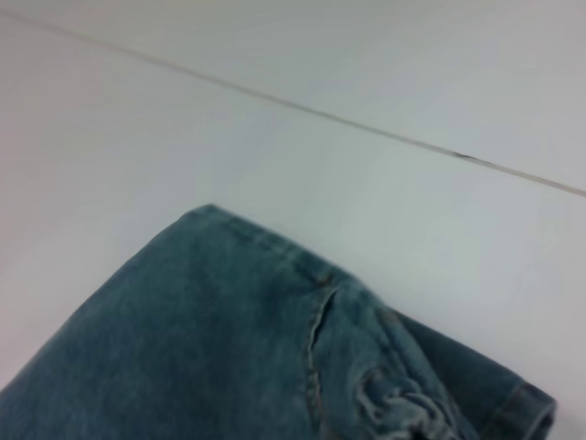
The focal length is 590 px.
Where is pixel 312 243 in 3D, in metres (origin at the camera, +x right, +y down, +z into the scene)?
(0.012, 0.015, 0.377)

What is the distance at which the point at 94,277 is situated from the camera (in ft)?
1.245

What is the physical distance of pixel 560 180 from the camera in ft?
1.291

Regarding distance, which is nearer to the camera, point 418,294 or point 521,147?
point 418,294

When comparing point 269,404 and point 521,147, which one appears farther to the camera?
point 521,147

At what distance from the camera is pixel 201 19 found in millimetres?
584

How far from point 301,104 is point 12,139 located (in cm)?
23.5

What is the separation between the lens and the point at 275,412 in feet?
0.969

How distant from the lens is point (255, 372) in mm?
310

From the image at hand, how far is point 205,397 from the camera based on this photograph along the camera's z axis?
12.05 inches

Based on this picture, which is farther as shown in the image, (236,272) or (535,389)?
(236,272)

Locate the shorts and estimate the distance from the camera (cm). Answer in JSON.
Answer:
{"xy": [222, 357], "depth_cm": 31.8}

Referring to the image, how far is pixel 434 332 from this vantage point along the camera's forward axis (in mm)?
309

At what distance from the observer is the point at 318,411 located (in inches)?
11.47

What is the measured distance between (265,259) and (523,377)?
15.3 cm

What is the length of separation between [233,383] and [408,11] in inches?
15.69

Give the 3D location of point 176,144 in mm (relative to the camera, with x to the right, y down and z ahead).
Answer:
(-90, -59, 459)

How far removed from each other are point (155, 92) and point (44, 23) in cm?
18.8
